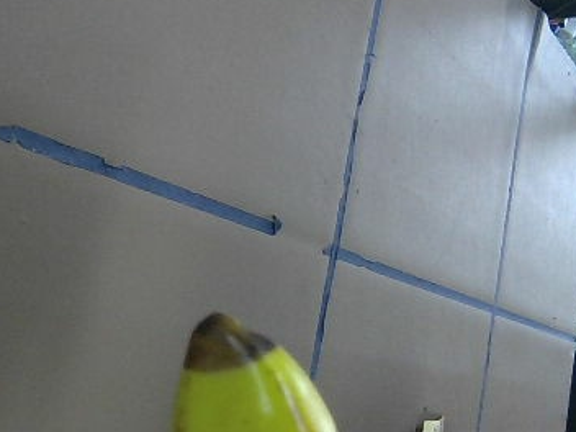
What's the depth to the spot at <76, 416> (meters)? around 0.423 meters
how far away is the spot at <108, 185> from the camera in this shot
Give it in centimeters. around 42.9 centimeters
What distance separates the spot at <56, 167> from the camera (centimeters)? around 39.7 centimeters
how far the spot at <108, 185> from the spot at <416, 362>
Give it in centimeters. around 46.5 centimeters
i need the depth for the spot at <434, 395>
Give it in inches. around 33.1 inches
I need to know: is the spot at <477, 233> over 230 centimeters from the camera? no
